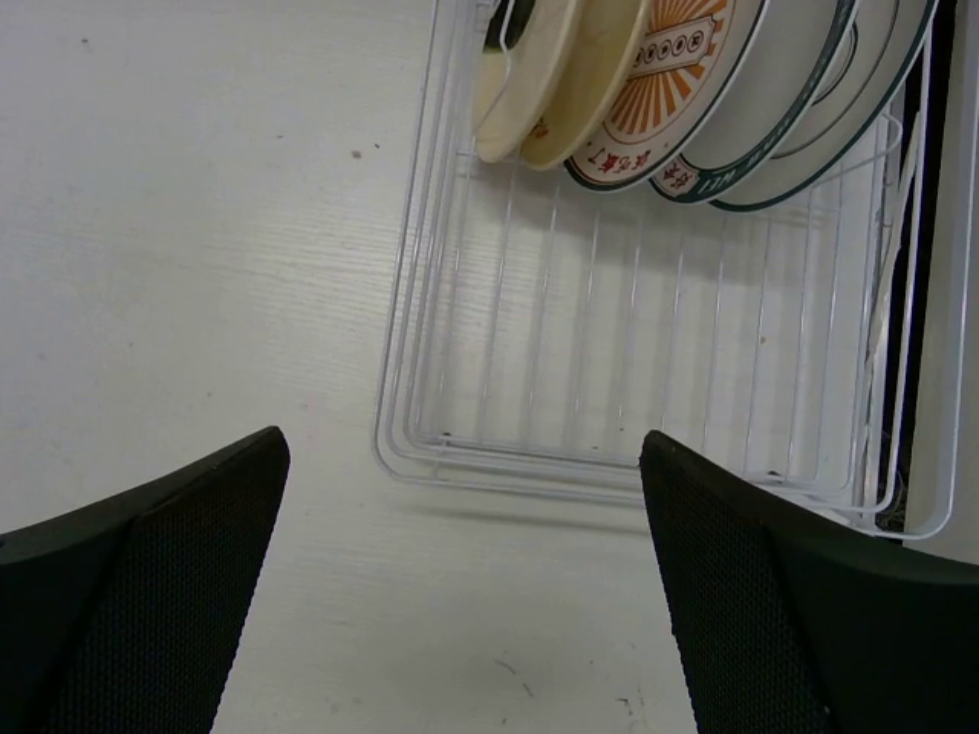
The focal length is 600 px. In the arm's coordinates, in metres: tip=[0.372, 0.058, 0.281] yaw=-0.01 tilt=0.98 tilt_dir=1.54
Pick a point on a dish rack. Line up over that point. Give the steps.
Dish rack: at (409, 308)
Where the gripper would land: (466, 436)
Gap right in the image ~ -0.042 m
Gap up in the image ~ 0.089 m
Image right, in the arm's axes = (cos(yaw), sin(yaw)) = (cos(-0.01), sin(-0.01)) = (1.000, -0.010)
Image up, in the arm's axes = (-sin(yaw), cos(yaw)) = (0.010, 1.000)
Move = gap right * image right + gap up * image up = -0.042 * (1.000, -0.010) + 0.089 * (0.010, 1.000) = (-0.041, 0.089) m
Goal = tip + move = (0.372, 0.058) + (-0.041, 0.089) = (0.331, 0.147) m
Length of the move = sqrt((-0.041)**2 + 0.089**2) = 0.098 m
Lined up already (within 0.02 m)? 0.098 >= 0.02, so no
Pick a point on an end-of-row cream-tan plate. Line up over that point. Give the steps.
End-of-row cream-tan plate: at (552, 77)
Where the gripper would land: (466, 436)
Gap right in the image ~ 0.045 m
Gap up in the image ~ 0.199 m
Image right, in the arm's axes = (cos(yaw), sin(yaw)) = (cos(-0.01), sin(-0.01)) = (1.000, -0.010)
Image up, in the arm's axes = (-sin(yaw), cos(yaw)) = (0.010, 1.000)
Move = gap right * image right + gap up * image up = 0.045 * (1.000, -0.010) + 0.199 * (0.010, 1.000) = (0.047, 0.199) m
Goal = tip + move = (0.372, 0.058) + (0.047, 0.199) = (0.419, 0.257) m
Length of the move = sqrt(0.047**2 + 0.199**2) = 0.204 m
Lined up already (within 0.02 m)? 0.204 >= 0.02, so no
